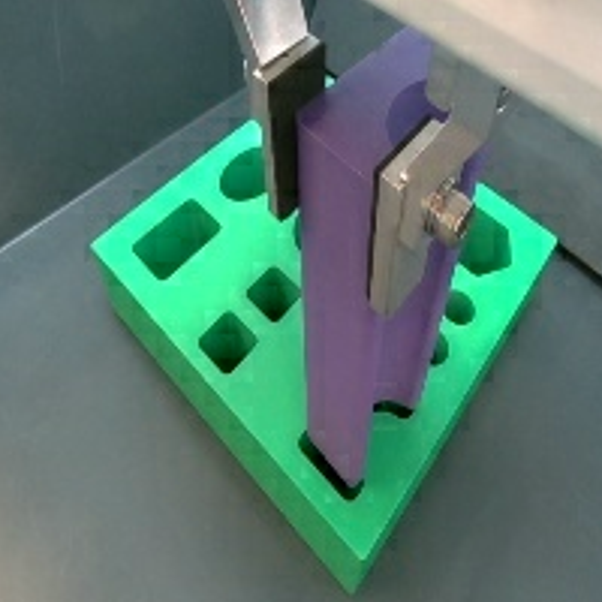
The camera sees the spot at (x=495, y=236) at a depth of 34.1 centimeters.
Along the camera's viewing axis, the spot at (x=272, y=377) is 26.5 centimeters out.
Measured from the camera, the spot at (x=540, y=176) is 39.3 centimeters away.
